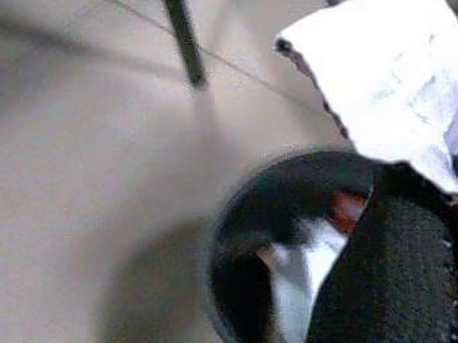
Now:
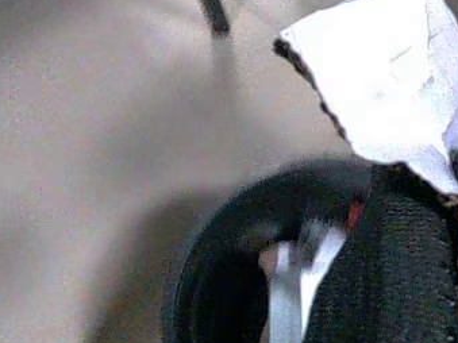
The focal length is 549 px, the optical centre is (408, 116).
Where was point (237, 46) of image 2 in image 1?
[214, 93]
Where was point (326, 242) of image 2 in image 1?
[320, 232]
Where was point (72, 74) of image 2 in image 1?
[65, 132]
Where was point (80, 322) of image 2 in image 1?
out of view
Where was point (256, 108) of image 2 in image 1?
[237, 144]
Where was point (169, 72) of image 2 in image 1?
[155, 121]
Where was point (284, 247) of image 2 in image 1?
[281, 248]
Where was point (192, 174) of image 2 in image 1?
[186, 206]
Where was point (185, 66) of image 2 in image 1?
[170, 115]
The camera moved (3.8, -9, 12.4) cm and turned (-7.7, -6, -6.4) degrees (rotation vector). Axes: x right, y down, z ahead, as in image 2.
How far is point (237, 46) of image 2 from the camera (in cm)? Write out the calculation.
Match in image 1: (214, 93)
Lens distortion: small
With the camera's turn undone = (214, 93) rotated by (7.7, 6, 6.4) degrees = (282, 2)
Shift in x = 282 - 237 = 45 px
Pixels from centre = 282 - 408 = -126 px
Depth = (focal length × move right - pixels from centre × move ahead) / shift = (549 × 3.8 - (-126) × 12.4) / 45 = (2086.2 - (-1562.4)) / 45 = 3648.6 / 45 = 81.1 cm
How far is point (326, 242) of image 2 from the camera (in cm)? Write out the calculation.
Match in image 1: (320, 232)
Lens distortion: small
With the camera's turn undone = (320, 232) rotated by (7.7, 6, 6.4) degrees = (371, 149)
Shift in y = 149 - 242 = -93 px
Pixels from centre = 149 - 116 = 33 px
Depth = (focal length × move down - pixels from centre × move ahead) / shift = (549 × (-9) - 33 × 12.4) / (-93) = (-4941 - 409.2) / (-93) = -5350.2 / (-93) = 57.5 cm
